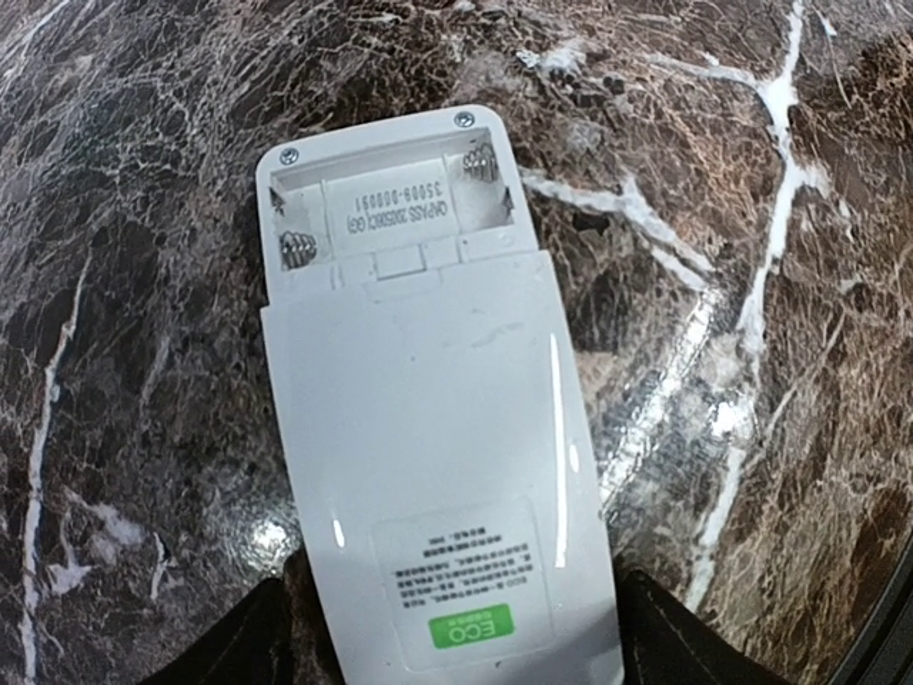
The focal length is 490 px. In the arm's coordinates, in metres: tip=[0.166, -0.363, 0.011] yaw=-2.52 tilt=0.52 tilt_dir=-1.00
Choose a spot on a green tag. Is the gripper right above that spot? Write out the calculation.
Green tag: pixel (482, 624)
Spot straight below the gripper: (455, 603)
Offset right in the image: about 0.005 m
Offset up in the image: about 0.003 m
Image right, in the arm's axes = (cos(yaw), sin(yaw)) = (cos(-2.52), sin(-2.52)) = (-0.813, -0.582)
Image up, in the arm's axes = (-sin(yaw), cos(yaw)) = (0.582, -0.813)
Move = offset right * image right + offset up * image up = 0.005 * (-0.813, -0.582) + 0.003 * (0.582, -0.813) = (-0.002, -0.005) m
Goal = tip + move = (0.166, -0.363) + (-0.002, -0.005) = (0.164, -0.368) m
Distance to move = sqrt((-0.002)^2 + (-0.005)^2) = 0.005 m
Lined up (within 0.02 m)? 0.005 < 0.02, so yes
